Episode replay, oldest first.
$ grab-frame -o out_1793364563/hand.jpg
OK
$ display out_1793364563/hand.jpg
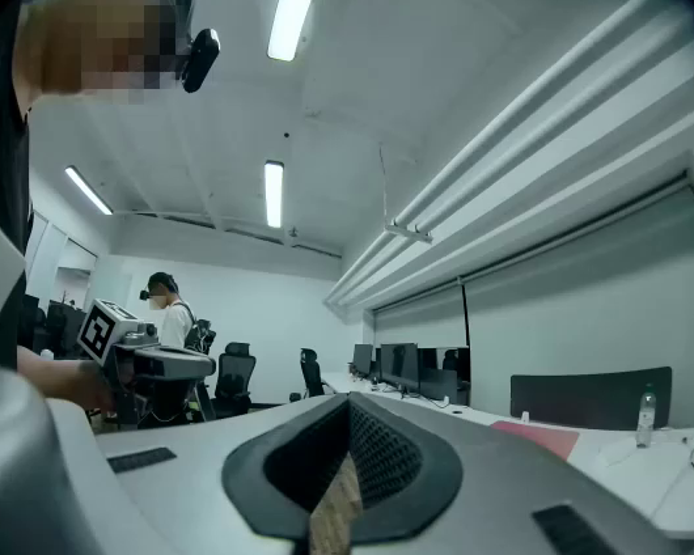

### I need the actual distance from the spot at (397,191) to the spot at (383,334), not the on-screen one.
I get 2.02 meters.

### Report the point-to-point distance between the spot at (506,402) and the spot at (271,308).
It's about 3.49 meters.

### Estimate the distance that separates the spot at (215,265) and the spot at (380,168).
~3.23 meters

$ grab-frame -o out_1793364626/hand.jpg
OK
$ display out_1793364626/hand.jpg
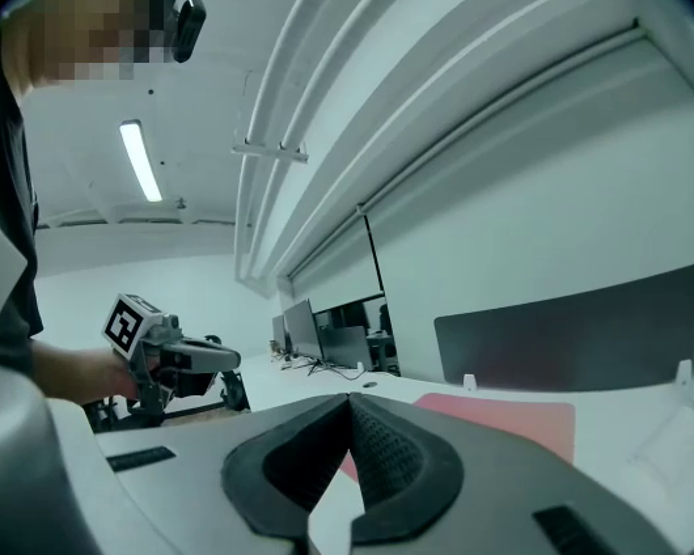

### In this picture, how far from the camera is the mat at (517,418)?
About 0.30 meters from the camera.

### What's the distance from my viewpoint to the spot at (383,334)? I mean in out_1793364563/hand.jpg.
2.87 meters.

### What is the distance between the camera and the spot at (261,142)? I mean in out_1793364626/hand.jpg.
The spot at (261,142) sits about 0.91 meters away.

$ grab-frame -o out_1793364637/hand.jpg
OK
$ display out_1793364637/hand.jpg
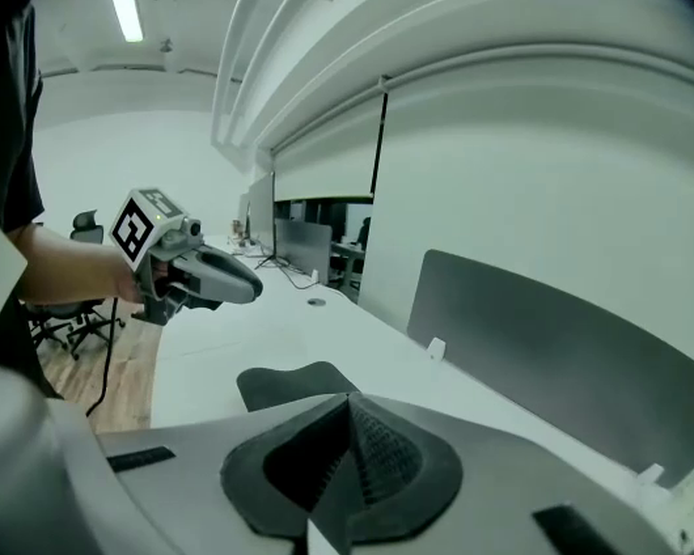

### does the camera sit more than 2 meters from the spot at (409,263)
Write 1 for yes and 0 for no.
0

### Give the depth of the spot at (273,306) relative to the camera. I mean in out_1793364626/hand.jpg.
Depth: 3.01 meters.

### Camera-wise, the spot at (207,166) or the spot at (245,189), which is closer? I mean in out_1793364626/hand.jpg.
Going with the spot at (245,189).

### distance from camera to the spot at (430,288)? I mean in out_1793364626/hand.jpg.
Estimated at 0.96 meters.

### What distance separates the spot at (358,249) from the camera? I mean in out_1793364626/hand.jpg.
About 1.45 meters.

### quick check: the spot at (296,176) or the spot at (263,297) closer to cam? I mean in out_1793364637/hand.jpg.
Looks like the spot at (263,297).

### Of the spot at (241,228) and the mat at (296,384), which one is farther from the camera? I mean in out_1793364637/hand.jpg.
The spot at (241,228) is farther.

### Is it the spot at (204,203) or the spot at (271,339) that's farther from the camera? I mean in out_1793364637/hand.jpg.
The spot at (204,203), I'd say.

